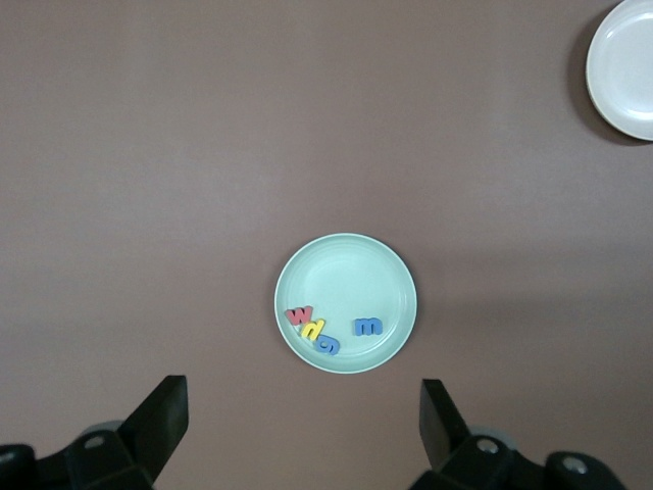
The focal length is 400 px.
I'd like the distance from the camera to pixel 632,322.
Answer: Looks like 57.1 cm.
How far is pixel 348,429 from me, looking through this camera?
Answer: 59.4 cm.
Camera-to-pixel 430,208 range?
Answer: That's 56.8 cm.
Which is at less depth: pixel 473,372 or pixel 486,435?
Answer: I'd say pixel 486,435.
